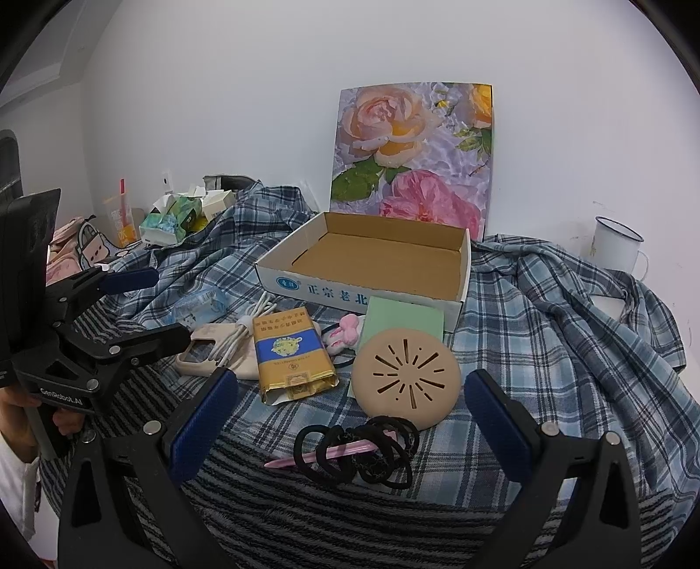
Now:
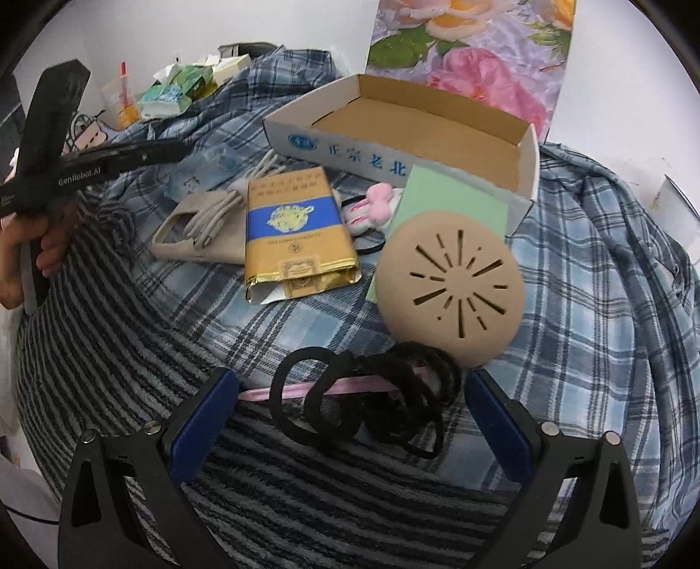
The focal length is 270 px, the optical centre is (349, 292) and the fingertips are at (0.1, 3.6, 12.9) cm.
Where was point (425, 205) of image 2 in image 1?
[381, 326]
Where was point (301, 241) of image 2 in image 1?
[296, 362]
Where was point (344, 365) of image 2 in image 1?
[337, 434]
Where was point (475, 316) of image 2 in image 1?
[423, 393]
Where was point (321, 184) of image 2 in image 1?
[305, 320]
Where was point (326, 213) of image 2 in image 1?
[311, 341]
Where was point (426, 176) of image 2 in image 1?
[380, 303]
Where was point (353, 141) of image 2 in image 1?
[326, 282]
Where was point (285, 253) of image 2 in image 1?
[287, 370]
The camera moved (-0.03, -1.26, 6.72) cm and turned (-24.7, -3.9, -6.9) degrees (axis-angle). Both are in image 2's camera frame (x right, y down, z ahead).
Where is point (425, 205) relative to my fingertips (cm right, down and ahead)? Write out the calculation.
Match in image 1: (381, 326)
Lens distortion: too large to triangulate
Depth by eye ~ 14.8 cm
Right of the camera ~ 4.5 cm
Down from the camera ~ -5.1 cm
Offset = (right, down, depth) - fingertips = (4.5, -5.1, 14.8) - (0.1, 3.6, 12.9) = (4.4, -8.7, 1.9) cm
Between the fingers? no
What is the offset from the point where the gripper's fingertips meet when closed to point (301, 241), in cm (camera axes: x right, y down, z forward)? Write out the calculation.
Match in image 1: (296, 362)
Lens distortion: too large to triangulate
Depth by eye ~ 13.2 cm
Right of the camera = (x - centre x) * depth / focal length = (301 - 349) * 13.2 / 270 = -2.3 cm
Down from the camera = (y - centre y) * depth / focal length = (241 - 292) * 13.2 / 270 = -2.5 cm
Offset = (right, down, depth) - fingertips = (-2.3, -2.5, 13.2) - (0.1, 3.6, 12.9) = (-2.4, -6.1, 0.3) cm
Between the fingers? no
